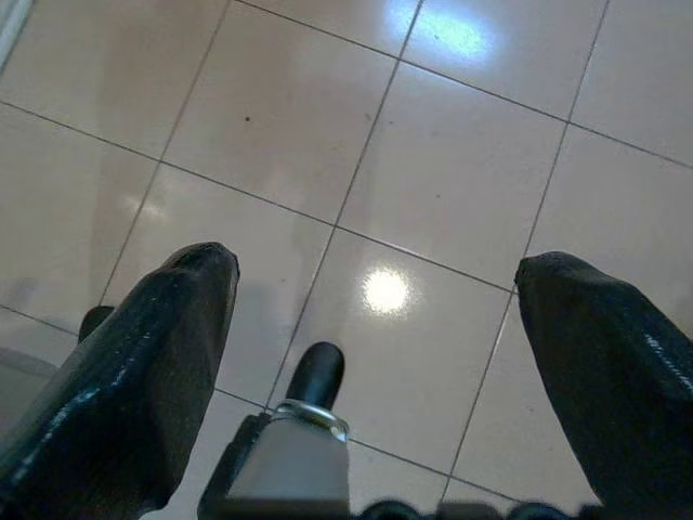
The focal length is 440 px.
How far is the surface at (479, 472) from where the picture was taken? 64.0 cm.
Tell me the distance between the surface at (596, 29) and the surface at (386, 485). 79.2 cm.
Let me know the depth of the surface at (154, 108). 68.2 cm.
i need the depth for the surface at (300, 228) 67.3 cm.
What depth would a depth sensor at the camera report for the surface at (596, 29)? 72.3 cm.
